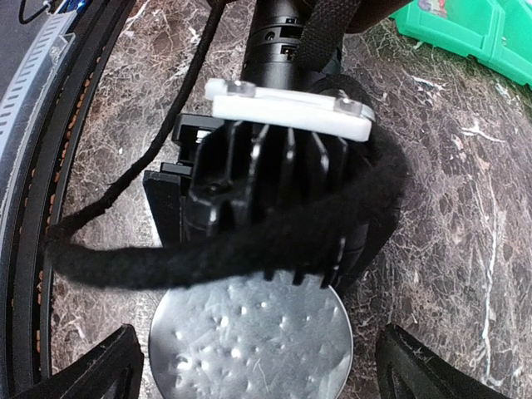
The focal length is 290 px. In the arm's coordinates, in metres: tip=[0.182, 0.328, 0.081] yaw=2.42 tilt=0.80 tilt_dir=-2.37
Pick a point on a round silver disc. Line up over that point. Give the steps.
Round silver disc: pixel (253, 337)
Where the gripper would land: (257, 341)
Offset right in the image ≈ -0.001 m
Offset up in the image ≈ 0.002 m
Image right, in the arm's axes = (cos(yaw), sin(yaw)) = (cos(2.42), sin(2.42)) = (-0.751, 0.661)
Image up, in the arm's axes = (-sin(yaw), cos(yaw)) = (-0.661, -0.751)
Move = offset right · image right + offset up · image up = -0.001 · (-0.751, 0.661) + 0.002 · (-0.661, -0.751) = (-0.001, -0.002) m
Goal = tip + move = (0.182, 0.328) + (-0.001, -0.002) = (0.181, 0.326) m
Length of the move = √((-0.001)² + (-0.002)²) = 0.002 m
Lined up to begin with (within 0.02 m)? 0.002 < 0.02, so yes
